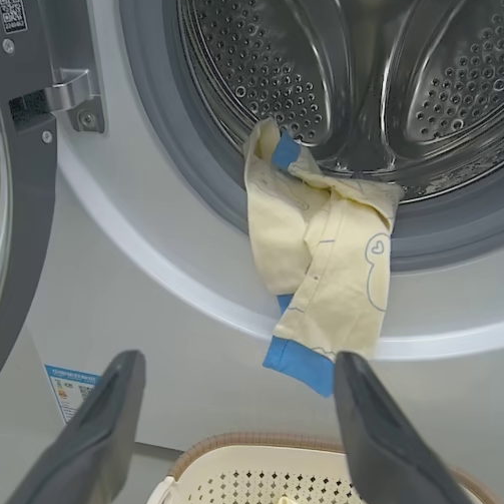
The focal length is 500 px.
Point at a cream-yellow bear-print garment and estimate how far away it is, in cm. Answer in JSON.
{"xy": [322, 216], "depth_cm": 36.1}
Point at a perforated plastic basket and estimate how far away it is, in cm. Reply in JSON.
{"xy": [241, 469], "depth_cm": 45.8}
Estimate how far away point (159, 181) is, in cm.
35.7
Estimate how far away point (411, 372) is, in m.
0.412
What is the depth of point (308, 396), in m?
0.459
